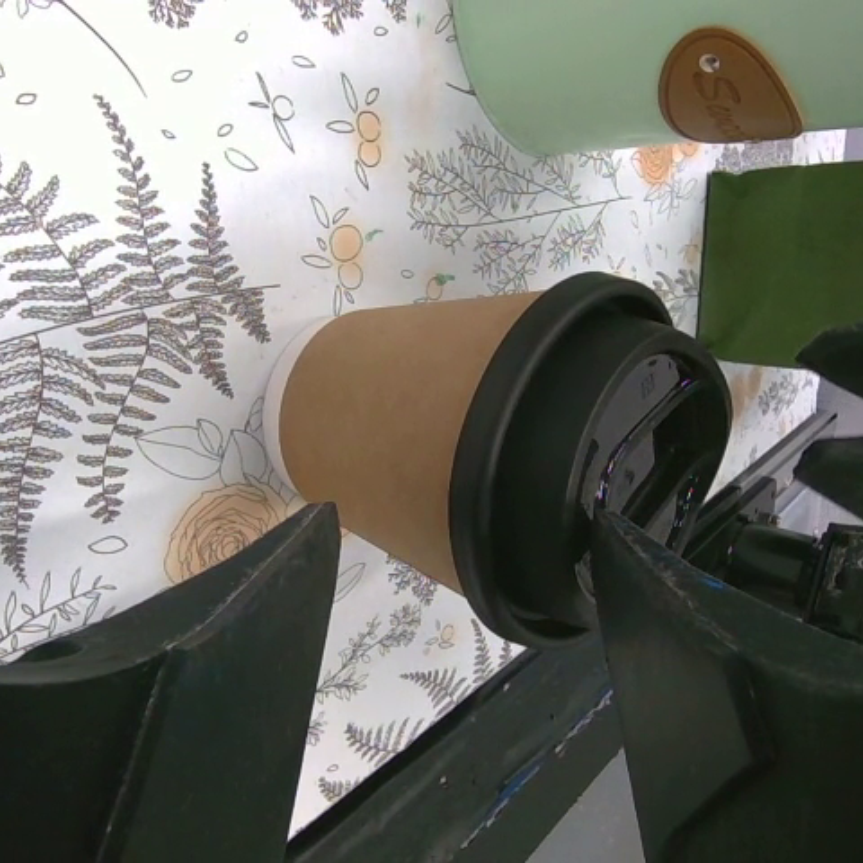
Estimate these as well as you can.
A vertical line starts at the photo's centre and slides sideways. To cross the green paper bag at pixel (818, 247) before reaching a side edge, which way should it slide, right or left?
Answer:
Right.
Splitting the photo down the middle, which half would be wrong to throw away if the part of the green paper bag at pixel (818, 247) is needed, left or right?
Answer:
Right.
